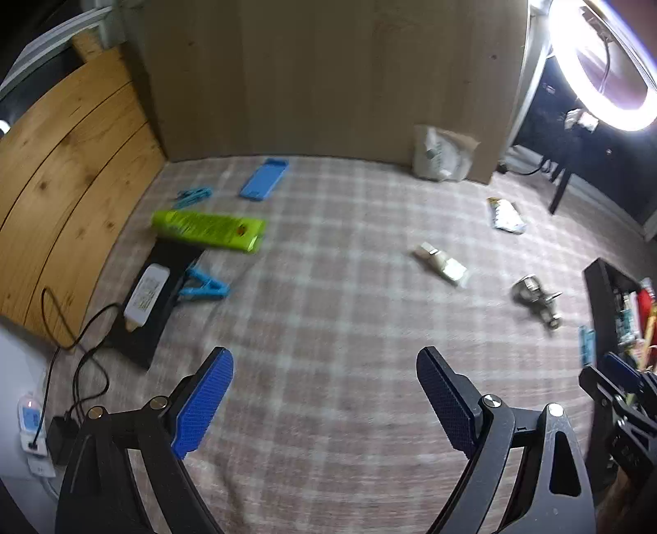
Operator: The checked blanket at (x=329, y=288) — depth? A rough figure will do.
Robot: 9 inches
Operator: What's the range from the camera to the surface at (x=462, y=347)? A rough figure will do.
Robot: 8 inches
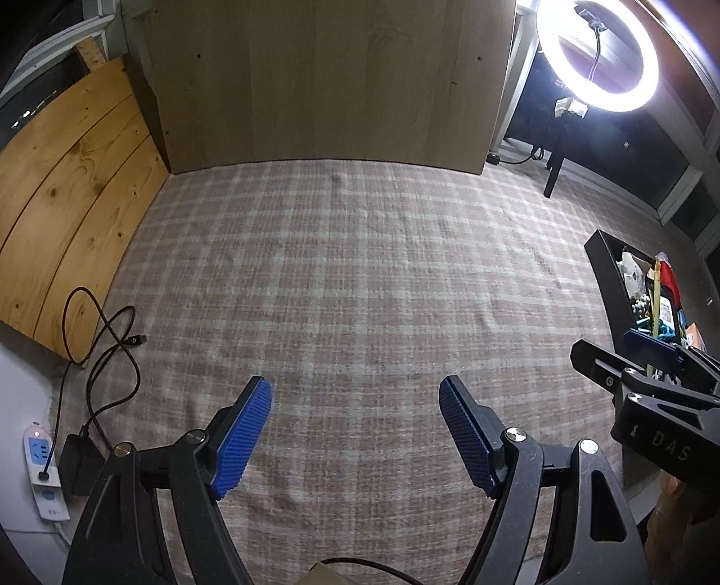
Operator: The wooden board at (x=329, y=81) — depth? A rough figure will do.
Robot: 12 inches
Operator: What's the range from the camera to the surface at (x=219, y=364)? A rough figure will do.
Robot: 10 inches
